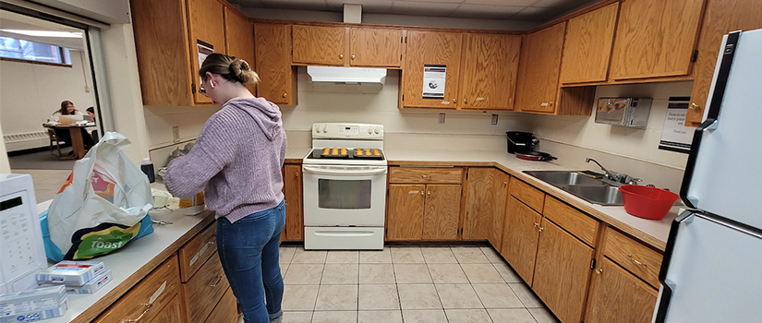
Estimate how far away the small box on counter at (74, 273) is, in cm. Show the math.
Endpoints: (38, 273), (98, 273)
Physical size: about 16.9 cm
Apparent size = 98 - 38 = 60 px
Focal length: about 300 px
Depth = focal length * physical size / apparent size = 300 * 16.9 / 60 = 84.5 cm
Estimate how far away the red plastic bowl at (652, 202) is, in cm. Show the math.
Endpoints: (618, 187), (678, 199)
Physical size: about 29.5 cm
Apparent size = sqrt((678 - 618)^2 + (199 - 187)^2) = 61 px
Depth = focal length * physical size / apparent size = 300 * 29.5 / 61 = 145.1 cm
